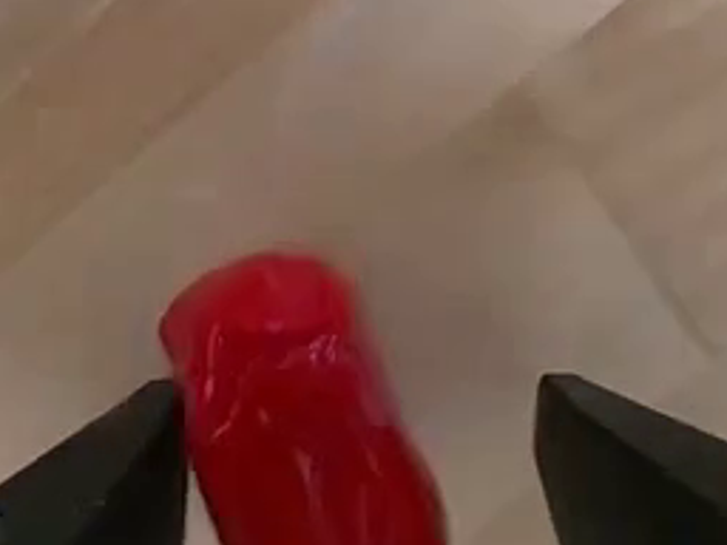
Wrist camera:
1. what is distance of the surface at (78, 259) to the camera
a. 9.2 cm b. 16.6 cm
a
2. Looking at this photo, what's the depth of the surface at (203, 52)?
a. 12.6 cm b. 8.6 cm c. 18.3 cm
b
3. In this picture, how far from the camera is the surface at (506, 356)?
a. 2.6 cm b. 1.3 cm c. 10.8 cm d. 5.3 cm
c
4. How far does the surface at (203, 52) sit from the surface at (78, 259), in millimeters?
25 mm
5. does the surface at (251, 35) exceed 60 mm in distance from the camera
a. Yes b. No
a
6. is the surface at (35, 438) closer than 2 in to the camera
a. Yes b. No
b
